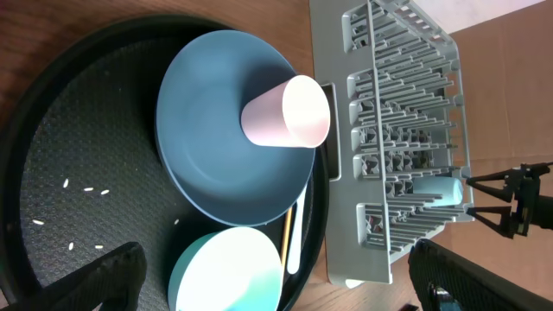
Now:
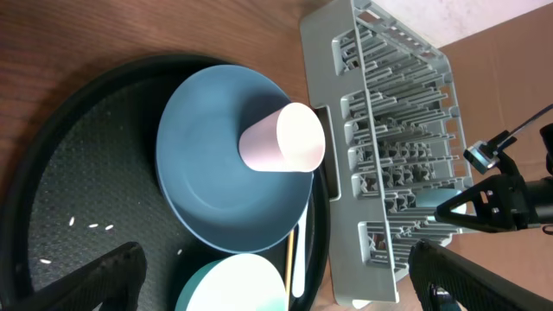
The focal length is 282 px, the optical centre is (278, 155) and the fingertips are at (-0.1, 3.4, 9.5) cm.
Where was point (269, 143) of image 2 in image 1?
[273, 116]
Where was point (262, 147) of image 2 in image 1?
[265, 120]
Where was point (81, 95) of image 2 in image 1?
[77, 51]
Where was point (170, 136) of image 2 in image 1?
[171, 103]
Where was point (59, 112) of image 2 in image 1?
[53, 68]
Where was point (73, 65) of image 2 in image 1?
[69, 18]
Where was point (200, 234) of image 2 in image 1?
[199, 205]
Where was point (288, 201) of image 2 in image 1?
[289, 178]
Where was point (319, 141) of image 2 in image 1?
[325, 116]
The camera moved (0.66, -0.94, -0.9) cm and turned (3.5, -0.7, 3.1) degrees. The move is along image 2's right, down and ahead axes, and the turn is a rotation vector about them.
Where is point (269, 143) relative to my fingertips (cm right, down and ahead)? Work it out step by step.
In image 1: (273, 116)
Lens distortion: small
With the camera's turn undone = (273, 116) rotated by (-3.5, 0.7, -3.1) degrees = (275, 134)
Disparity in y = 134 - 143 = -9 px, too small to triangulate
Estimated depth: about 29.3 cm
Right of the camera = (x - centre x) * depth / focal length = (269 - 278) * 29.3 / 282 = -0.9 cm
Down from the camera = (y - centre y) * depth / focal length = (143 - 155) * 29.3 / 282 = -1.2 cm
Offset = (right, down, depth) - fingertips = (-0.9, -1.2, 29.3) - (-0.1, 3.4, 9.5) = (-0.8, -4.6, 19.8) cm
Would closing now pinch that exact spot? no
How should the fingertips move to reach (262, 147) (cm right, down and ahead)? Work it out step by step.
In image 1: (265, 120)
Lens distortion: small, but the parallax is too slight for a reliable depth
Estimated depth: about 30.6 cm
Right of the camera = (x - centre x) * depth / focal length = (262 - 278) * 30.6 / 282 = -1.7 cm
Down from the camera = (y - centre y) * depth / focal length = (147 - 155) * 30.6 / 282 = -0.9 cm
Offset = (right, down, depth) - fingertips = (-1.7, -0.9, 30.6) - (-0.1, 3.4, 9.5) = (-1.6, -4.3, 21.1) cm
Would closing now pinch that exact spot? no
